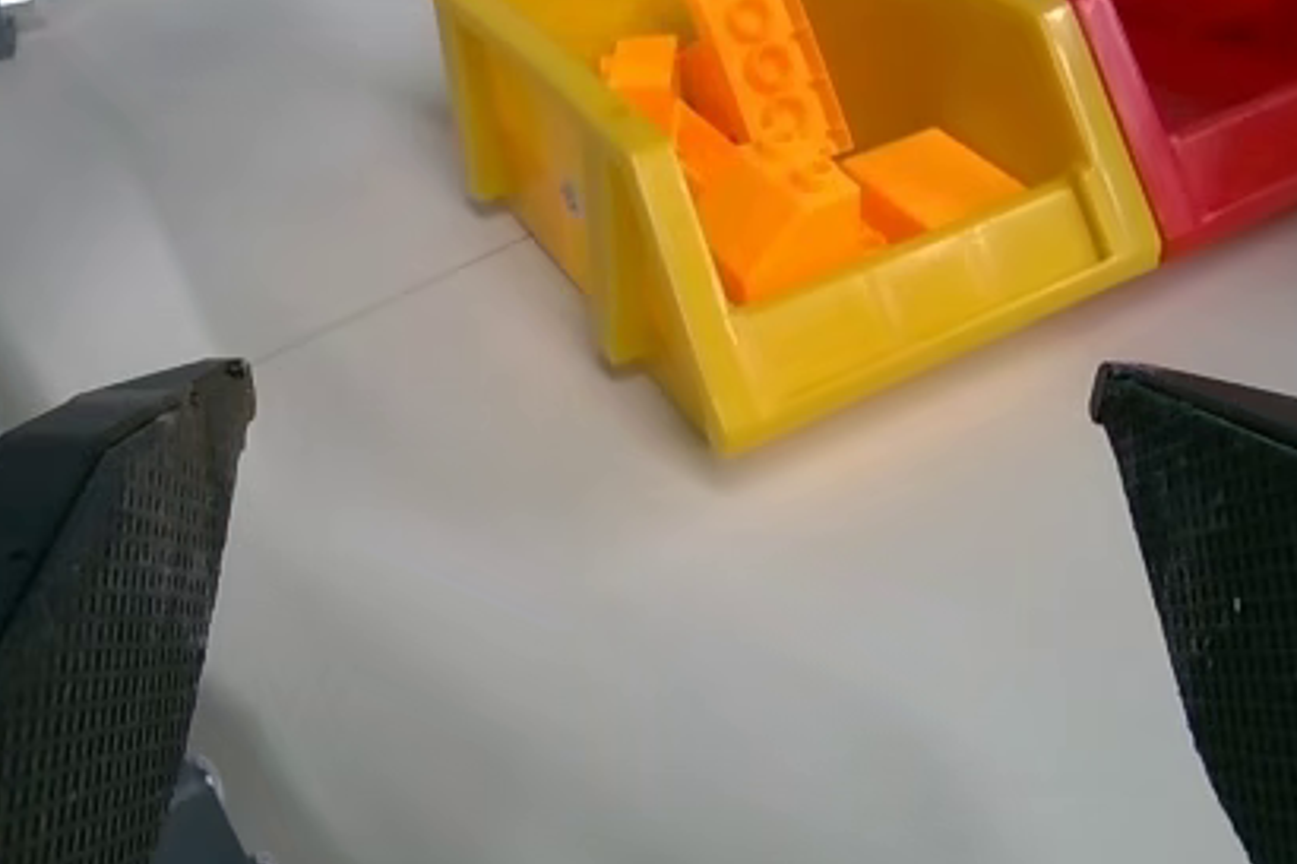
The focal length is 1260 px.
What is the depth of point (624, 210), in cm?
27.3
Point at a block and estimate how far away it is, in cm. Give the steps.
Position in the image: (754, 74)
Edges: (685, 94), (819, 45)
Size in the image = √((819 - 685)² + (94 - 45)²) = 143 px
Actual size ≈ 4.1 cm
Depth = focal length · actual size / size in the image = 1260 · 4.1 / 143 = 36.1 cm
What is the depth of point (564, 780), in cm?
22.0
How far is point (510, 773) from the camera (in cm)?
22.1
